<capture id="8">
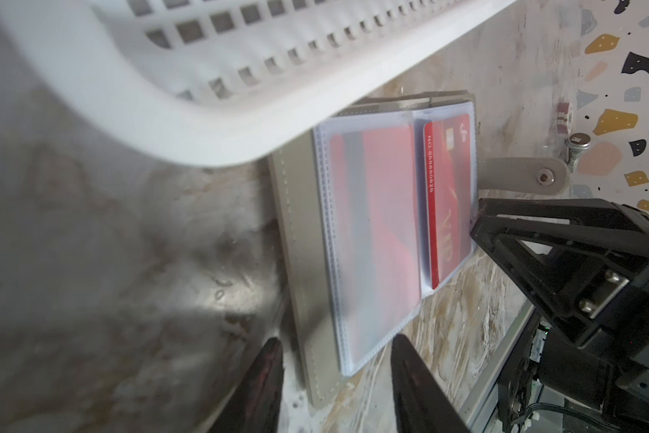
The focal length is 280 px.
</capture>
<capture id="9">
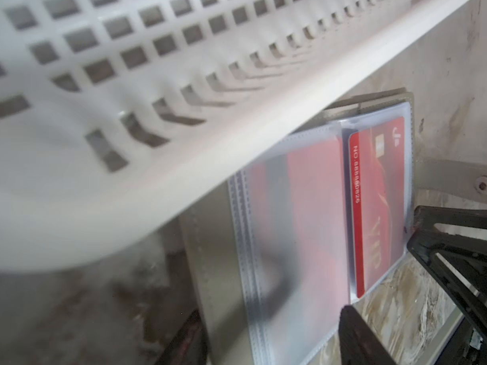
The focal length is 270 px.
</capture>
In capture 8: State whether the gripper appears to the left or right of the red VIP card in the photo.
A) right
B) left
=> B)
